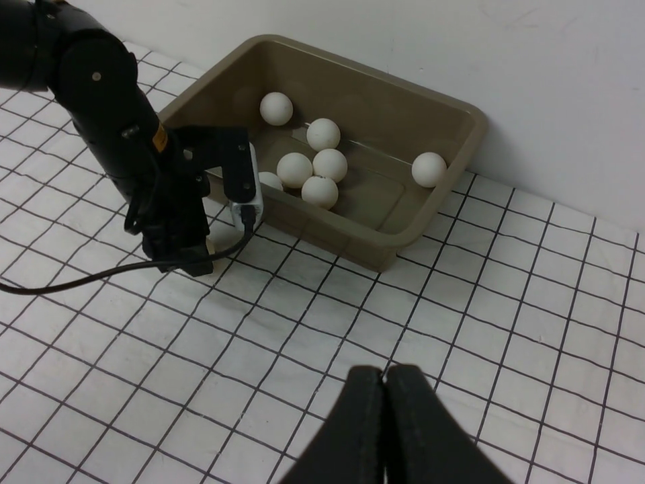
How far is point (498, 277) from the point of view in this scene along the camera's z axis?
0.623 m

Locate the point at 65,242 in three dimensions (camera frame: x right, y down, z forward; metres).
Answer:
(-0.265, 0.001, 0.653)

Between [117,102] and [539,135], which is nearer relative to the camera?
[117,102]

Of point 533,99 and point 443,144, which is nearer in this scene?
point 533,99

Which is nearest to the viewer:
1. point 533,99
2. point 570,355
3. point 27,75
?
point 27,75

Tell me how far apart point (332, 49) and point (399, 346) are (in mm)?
356

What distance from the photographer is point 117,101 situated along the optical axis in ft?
1.410

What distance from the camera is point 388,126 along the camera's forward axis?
716 millimetres

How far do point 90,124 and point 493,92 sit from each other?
0.404 meters

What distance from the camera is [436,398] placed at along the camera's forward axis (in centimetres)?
9.6

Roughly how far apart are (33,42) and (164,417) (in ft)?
1.022

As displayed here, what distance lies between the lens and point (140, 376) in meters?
0.555

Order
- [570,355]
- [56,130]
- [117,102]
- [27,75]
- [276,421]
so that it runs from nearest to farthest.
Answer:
[27,75]
[117,102]
[276,421]
[570,355]
[56,130]

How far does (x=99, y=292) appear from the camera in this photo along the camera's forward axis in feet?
2.011

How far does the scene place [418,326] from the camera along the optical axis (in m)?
0.586

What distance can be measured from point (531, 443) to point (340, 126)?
42.8 cm

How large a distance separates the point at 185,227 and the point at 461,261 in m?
0.286

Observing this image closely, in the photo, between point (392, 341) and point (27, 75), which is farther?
point (392, 341)

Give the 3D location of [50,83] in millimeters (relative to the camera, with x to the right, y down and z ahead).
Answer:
(-169, -99, 396)

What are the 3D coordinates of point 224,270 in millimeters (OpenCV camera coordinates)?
(-99, 29, 629)

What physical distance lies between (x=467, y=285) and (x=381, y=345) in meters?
0.117

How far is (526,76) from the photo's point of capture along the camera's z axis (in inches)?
23.81

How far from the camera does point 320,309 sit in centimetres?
59.8
